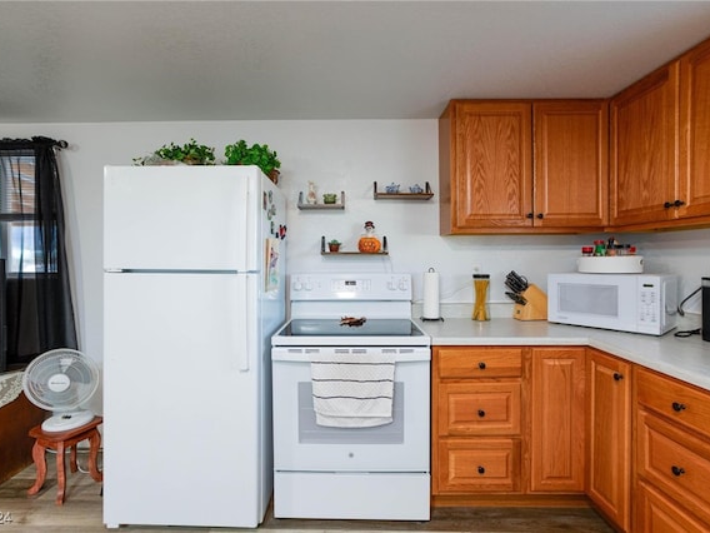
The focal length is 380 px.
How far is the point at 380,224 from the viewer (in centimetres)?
267

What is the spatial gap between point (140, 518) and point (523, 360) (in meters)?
2.03

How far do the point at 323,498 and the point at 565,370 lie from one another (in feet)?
4.56

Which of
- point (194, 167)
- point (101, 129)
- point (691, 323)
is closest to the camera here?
point (194, 167)

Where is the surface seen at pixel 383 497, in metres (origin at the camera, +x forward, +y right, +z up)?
(1.89, 0.14, -1.15)

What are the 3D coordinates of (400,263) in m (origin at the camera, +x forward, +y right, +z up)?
(2.68, 0.32, 0.02)

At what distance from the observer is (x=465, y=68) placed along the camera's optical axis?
1.95 metres

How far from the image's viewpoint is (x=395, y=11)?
1.49 m

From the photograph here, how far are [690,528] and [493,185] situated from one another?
1.73 meters

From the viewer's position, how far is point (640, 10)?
5.02 feet

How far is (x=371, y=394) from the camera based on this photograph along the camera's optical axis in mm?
1842

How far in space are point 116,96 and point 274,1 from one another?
1339 millimetres

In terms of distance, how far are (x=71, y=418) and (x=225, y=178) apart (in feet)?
5.37

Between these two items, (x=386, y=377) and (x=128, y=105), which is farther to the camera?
(x=128, y=105)

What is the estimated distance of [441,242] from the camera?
2683mm

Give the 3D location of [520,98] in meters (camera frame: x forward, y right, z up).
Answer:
(2.30, 0.99, 1.01)

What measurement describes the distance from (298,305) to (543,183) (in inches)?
67.6

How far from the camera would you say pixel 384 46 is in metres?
1.73

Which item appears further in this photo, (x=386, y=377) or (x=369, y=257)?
(x=369, y=257)

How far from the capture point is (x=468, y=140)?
230cm

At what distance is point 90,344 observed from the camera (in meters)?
2.64

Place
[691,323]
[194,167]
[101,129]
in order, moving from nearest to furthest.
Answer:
1. [194,167]
2. [691,323]
3. [101,129]

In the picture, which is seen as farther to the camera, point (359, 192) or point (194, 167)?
point (359, 192)
